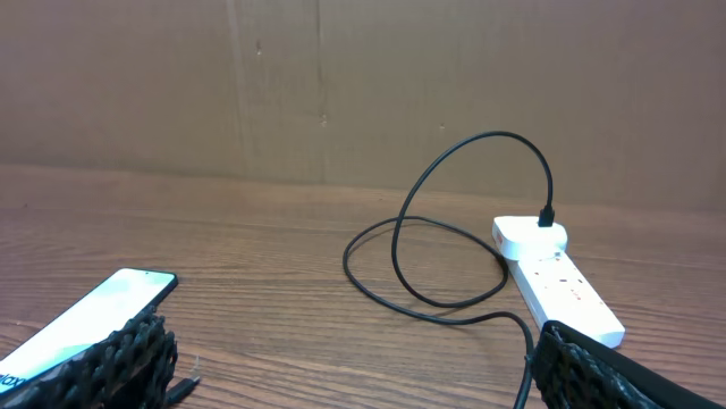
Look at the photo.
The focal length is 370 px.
TCP to the phone along tool axis (metres): 0.236
the phone left-right relation to gripper: left
